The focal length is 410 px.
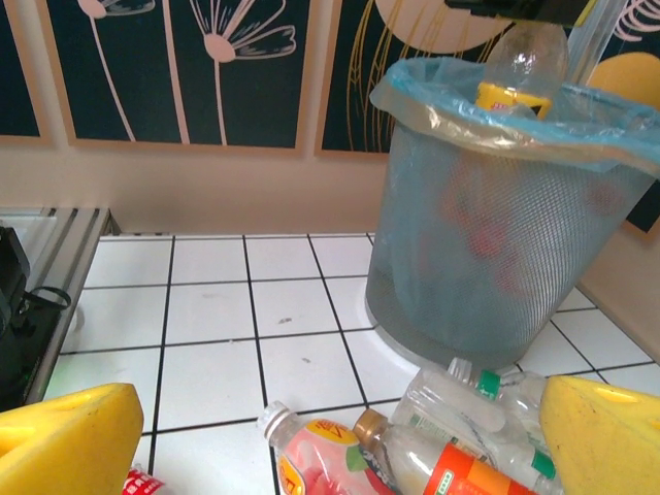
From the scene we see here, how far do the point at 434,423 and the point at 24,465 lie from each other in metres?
0.348

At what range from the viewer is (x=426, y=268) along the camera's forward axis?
392mm

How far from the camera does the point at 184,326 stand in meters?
0.460

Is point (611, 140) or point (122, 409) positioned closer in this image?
point (122, 409)

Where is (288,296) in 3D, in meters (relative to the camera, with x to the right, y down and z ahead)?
(-0.053, 0.057, 0.525)

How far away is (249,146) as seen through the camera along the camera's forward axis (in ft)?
2.041

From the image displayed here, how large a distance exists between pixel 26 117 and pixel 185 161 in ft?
0.662

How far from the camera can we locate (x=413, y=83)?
33.0cm

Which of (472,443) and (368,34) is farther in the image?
(368,34)

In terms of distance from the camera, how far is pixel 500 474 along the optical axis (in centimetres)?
30.9

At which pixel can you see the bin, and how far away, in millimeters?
(495,237), 334 millimeters

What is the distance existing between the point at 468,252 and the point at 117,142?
500 mm

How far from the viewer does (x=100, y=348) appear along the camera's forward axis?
0.420 m

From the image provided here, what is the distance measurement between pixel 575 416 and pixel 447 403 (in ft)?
1.051

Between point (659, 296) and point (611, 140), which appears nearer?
point (611, 140)

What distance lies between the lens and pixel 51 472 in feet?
0.215

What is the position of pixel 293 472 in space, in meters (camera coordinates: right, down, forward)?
(-0.027, 0.165, 0.301)

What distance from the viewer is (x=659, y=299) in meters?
0.555

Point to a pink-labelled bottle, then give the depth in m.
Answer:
(325, 459), 0.296 m
